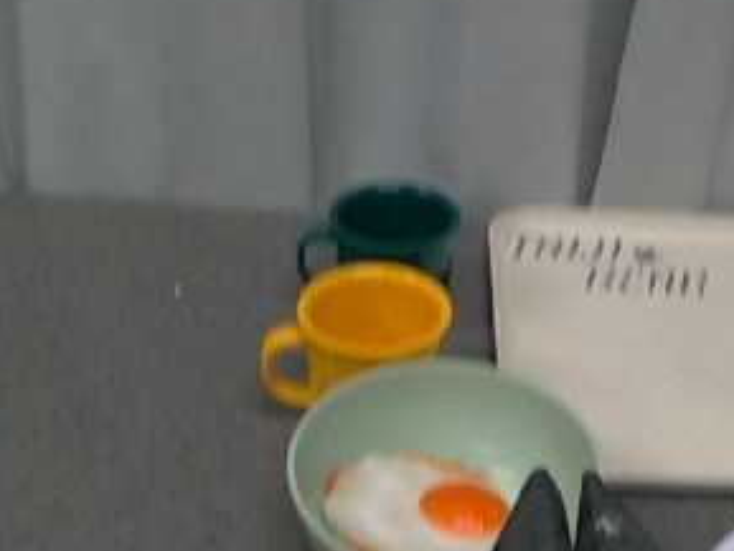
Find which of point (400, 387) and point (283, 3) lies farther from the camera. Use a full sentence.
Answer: Between point (400, 387) and point (283, 3), the greater distance from the camera belongs to point (283, 3).
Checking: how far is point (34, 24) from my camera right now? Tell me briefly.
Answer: In camera coordinates, point (34, 24) has a depth of 687 mm.
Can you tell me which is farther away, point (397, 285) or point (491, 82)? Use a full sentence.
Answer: Of point (397, 285) and point (491, 82), the camera is farther from point (491, 82).
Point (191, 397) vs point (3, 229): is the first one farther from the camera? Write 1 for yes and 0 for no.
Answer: 0
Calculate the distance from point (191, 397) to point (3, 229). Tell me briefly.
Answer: distance from point (191, 397) to point (3, 229) is roughly 241 mm
